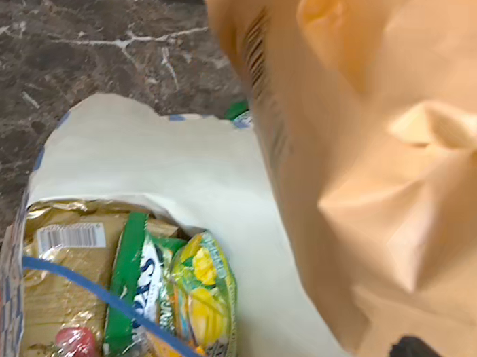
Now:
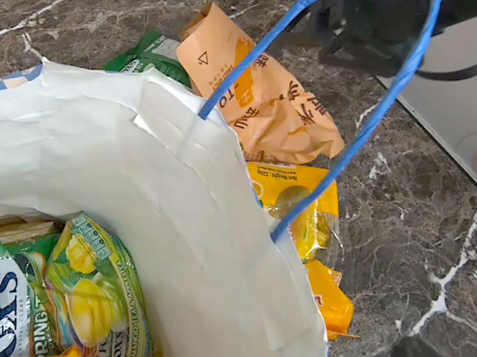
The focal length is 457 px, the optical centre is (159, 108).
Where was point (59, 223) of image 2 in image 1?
[184, 231]
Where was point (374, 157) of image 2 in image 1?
hidden
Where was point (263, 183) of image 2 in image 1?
hidden
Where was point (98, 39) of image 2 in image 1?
[222, 77]
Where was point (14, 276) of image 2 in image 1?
[153, 263]
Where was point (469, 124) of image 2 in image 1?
out of view
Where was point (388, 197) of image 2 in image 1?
hidden
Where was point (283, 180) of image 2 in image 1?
hidden
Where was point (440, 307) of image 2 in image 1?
out of view
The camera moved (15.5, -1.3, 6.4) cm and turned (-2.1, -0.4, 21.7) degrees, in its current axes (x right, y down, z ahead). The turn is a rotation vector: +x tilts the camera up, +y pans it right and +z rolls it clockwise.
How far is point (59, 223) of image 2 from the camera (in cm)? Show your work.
Match in image 1: (184, 231)
Lens distortion: small, but non-square pixels can throw off triangulation
Depth ≈ 41.2 cm
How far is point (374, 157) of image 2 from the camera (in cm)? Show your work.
Match in image 1: hidden, so can't triangulate
Depth ≈ 58.1 cm
